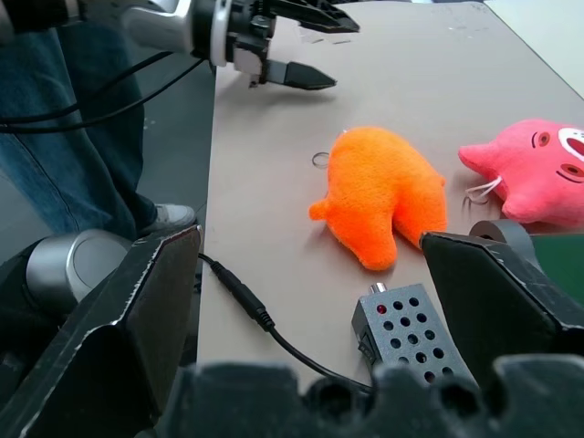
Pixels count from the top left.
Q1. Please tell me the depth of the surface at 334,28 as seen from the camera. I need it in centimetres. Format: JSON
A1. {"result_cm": 34}

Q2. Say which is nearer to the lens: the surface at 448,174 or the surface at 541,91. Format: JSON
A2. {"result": "surface at 448,174"}

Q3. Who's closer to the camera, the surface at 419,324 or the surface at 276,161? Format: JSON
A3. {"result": "surface at 419,324"}

